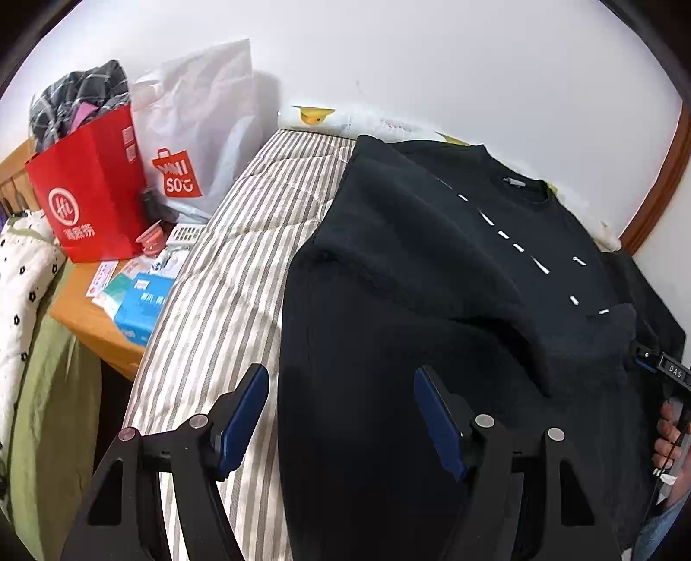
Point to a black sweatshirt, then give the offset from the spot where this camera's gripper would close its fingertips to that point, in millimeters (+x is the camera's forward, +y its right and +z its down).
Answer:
[432,302], offset (60, 67, -33)

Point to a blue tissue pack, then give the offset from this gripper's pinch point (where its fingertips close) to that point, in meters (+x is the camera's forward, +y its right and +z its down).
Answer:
(138, 306), offset (0.138, -0.261, -0.026)

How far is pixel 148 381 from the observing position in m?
0.131

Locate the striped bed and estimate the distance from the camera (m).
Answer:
(224, 276), 0.188 m

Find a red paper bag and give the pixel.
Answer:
(90, 194)

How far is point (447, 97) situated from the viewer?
13.13 inches

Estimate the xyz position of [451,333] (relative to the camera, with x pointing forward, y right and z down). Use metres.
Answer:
(0.183, 0.080, 0.025)

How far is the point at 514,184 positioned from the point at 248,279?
451 mm

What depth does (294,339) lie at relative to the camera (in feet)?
0.519

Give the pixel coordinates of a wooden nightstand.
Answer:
(86, 323)

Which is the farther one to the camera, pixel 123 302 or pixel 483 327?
pixel 123 302

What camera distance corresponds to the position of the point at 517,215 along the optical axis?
12.65 inches

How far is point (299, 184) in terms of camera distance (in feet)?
0.890

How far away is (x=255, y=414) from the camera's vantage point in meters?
0.095

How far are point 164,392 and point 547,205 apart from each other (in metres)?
0.591

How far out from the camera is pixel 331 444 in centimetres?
12.6

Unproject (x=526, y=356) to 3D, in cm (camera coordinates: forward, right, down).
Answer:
(17.5, 15.0, 4.6)

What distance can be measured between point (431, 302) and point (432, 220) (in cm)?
6.6

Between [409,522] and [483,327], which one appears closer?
[409,522]

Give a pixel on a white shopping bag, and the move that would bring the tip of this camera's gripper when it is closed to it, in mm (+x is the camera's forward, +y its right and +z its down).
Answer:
(203, 129), offset (163, -204, -284)

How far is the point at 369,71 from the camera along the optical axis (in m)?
0.316

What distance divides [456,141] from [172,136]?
0.458 metres
